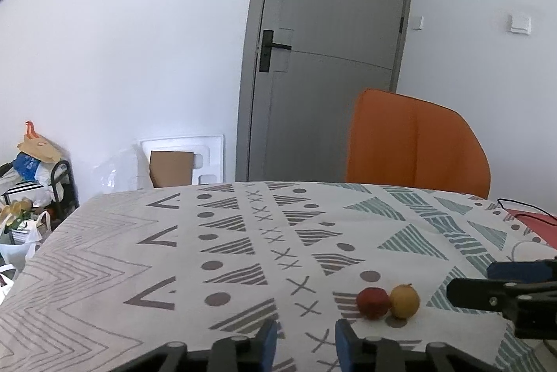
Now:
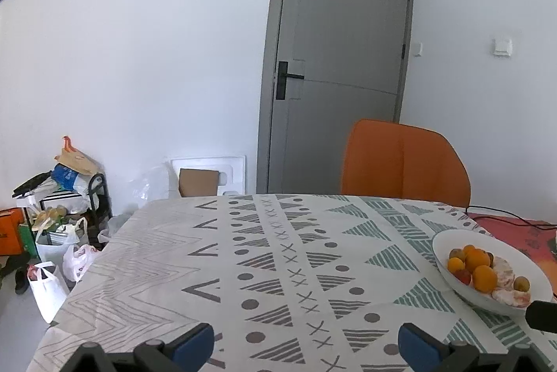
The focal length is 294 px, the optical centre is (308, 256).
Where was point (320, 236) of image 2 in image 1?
[347, 257]
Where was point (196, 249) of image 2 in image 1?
[138, 290]
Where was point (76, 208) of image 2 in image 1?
[38, 201]
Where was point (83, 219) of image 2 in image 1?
[45, 213]
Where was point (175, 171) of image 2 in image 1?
[145, 154]
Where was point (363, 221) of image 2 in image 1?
[400, 226]
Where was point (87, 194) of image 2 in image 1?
[49, 184]
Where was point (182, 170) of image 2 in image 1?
[153, 152]
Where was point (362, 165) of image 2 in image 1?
[371, 144]
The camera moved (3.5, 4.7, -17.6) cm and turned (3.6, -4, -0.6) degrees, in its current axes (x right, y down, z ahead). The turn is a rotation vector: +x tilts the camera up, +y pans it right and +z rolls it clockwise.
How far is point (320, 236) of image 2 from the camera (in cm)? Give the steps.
In image 1: (347, 257)
Lens distortion: small
Corrected for the turn = (347, 257) rotated by (-3.6, 4, 0.6) degrees = (368, 276)
Shift in x = 368 - 320 = 48 px
Pixels from centre = 368 - 308 = 60 px
Depth = (focal length * move right - pixels from centre * move ahead) / shift = (294 * 3.5 - 60 * (-17.6)) / 48 = (1029 - (-1056)) / 48 = 2085 / 48 = 43.4 cm
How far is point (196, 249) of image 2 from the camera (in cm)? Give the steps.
In image 1: (138, 290)
Lens distortion: too large to triangulate
Depth: about 38.0 cm
